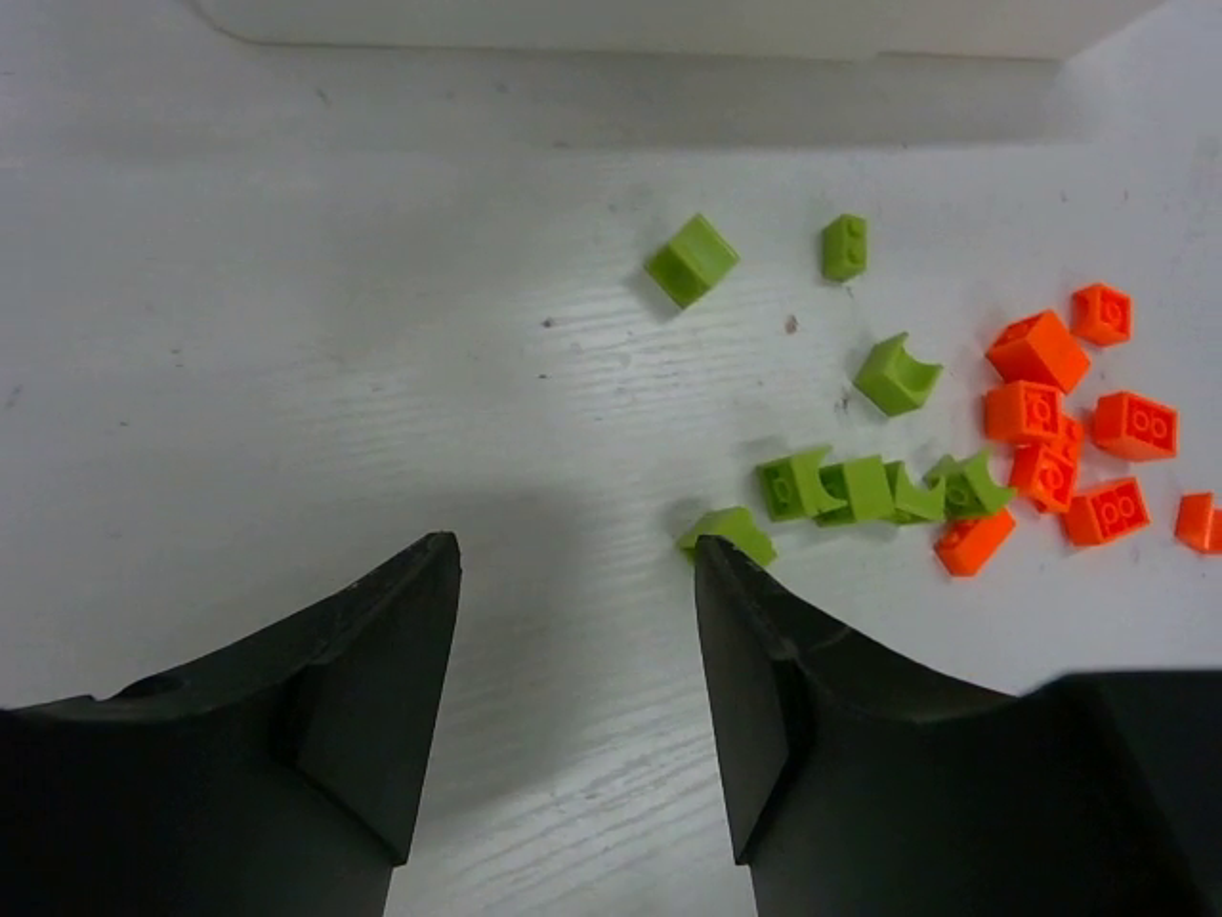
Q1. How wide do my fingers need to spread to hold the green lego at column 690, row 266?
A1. Roughly 0.019 metres.

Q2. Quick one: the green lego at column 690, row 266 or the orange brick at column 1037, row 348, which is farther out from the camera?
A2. The orange brick.

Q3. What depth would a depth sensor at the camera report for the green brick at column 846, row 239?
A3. Roughly 0.208 metres.

